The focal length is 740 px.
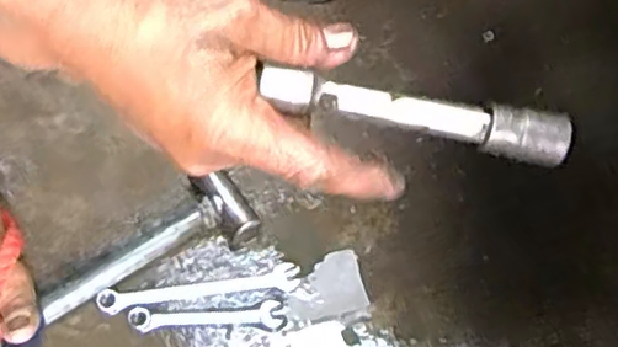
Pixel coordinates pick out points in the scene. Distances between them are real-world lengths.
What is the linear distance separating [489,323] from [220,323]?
26.0cm

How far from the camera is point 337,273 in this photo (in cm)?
74.2

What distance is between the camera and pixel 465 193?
782mm

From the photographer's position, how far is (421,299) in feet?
2.418

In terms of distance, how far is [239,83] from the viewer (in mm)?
310

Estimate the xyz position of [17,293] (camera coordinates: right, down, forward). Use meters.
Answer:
(-0.258, 0.106, 0.642)

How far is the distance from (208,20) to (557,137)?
17.3 cm

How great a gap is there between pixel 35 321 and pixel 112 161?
20.1cm

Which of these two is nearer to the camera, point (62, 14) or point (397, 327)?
point (62, 14)

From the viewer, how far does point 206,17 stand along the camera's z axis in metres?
0.307

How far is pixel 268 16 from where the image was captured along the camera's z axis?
0.321 metres

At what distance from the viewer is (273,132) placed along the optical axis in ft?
1.031

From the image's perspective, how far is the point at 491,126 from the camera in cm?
35.8

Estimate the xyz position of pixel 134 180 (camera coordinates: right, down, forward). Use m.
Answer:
(-0.181, 0.007, 0.766)

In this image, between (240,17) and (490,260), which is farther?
(490,260)

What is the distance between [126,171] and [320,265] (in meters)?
0.225

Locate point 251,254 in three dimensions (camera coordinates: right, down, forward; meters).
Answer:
(-0.058, 0.081, 0.746)

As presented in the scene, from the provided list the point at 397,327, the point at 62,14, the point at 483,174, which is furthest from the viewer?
the point at 483,174

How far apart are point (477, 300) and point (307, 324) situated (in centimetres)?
16.9

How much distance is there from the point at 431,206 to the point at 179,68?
1.678 feet

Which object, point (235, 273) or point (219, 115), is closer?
point (219, 115)

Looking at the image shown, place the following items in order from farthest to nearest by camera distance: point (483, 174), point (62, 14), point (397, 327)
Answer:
point (483, 174) → point (397, 327) → point (62, 14)

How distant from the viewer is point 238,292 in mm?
726
